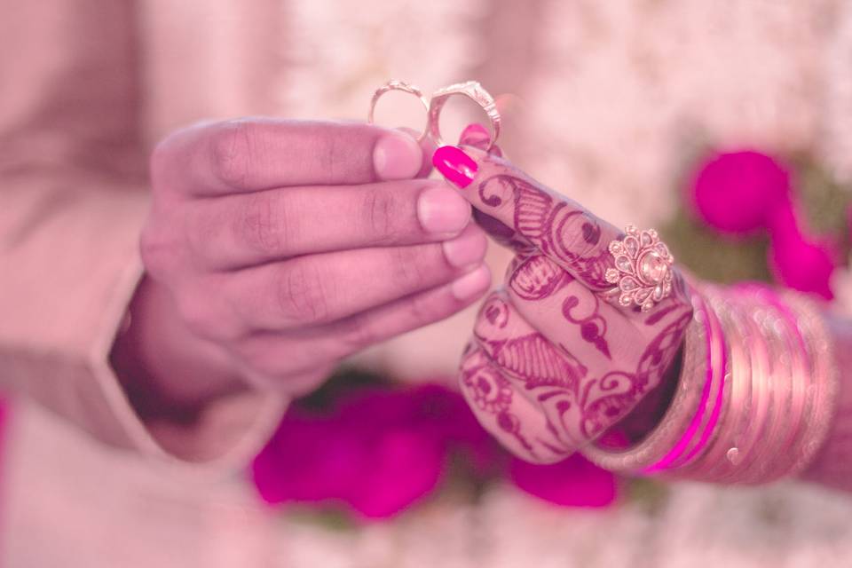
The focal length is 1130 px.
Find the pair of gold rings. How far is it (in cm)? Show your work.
Position in the image: (439, 104)
Edges: (374, 97), (498, 113)
Size in pixels = √((498 - 374)² + (113 - 97)²) = 125 px
Real size ≈ 3.7 cm
Depth = focal length · real size / size in pixels = 1130 · 3.7 / 125 = 33.4 cm
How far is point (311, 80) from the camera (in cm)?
49.1
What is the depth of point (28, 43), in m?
0.453
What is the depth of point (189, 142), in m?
0.334
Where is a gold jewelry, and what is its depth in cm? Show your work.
Position in the image: (640, 269)
Edges: (641, 231), (642, 310)
Size in pixels = √((642 - 641)² + (310 - 231)²) = 79 px
Real size ≈ 2.2 cm
Depth = focal length · real size / size in pixels = 1130 · 2.2 / 79 = 31.5 cm
